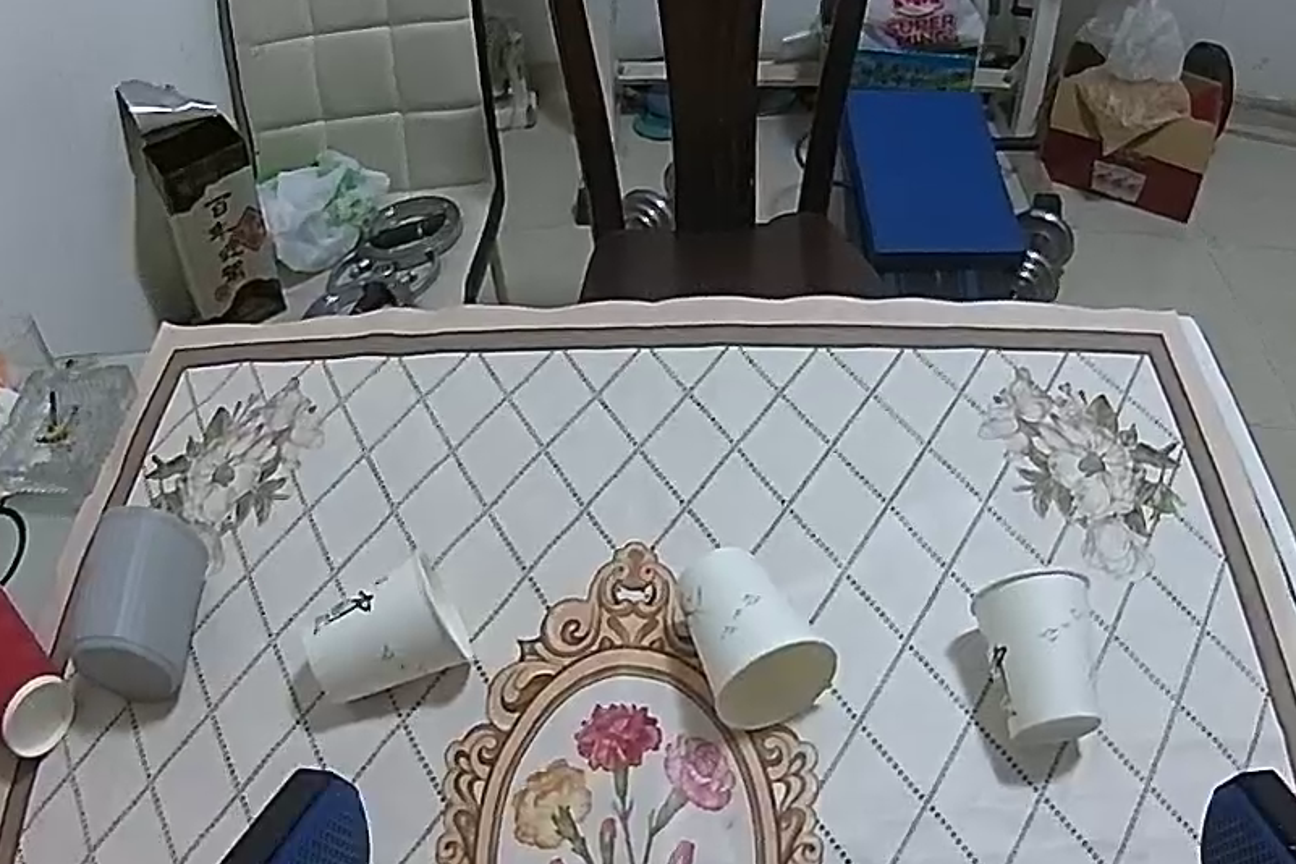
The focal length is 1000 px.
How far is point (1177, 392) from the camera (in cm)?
78.2
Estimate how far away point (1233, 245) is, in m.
2.19
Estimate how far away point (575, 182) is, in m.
2.19
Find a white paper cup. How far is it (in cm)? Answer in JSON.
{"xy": [761, 652], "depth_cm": 53.6}
